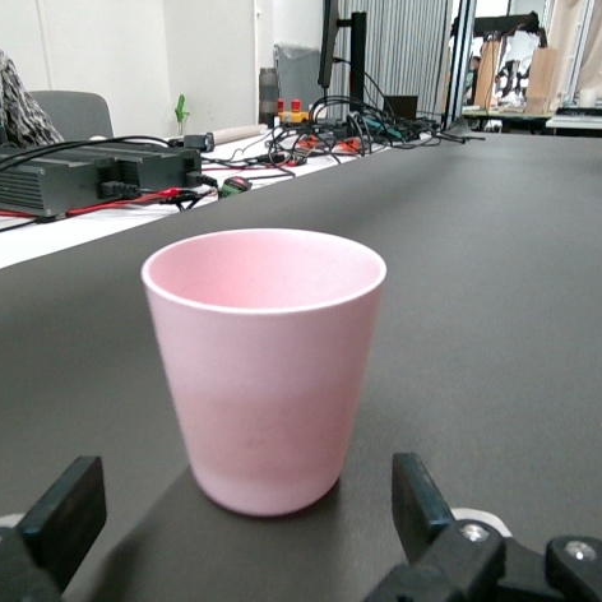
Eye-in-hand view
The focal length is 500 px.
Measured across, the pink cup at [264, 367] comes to 0.065 m.
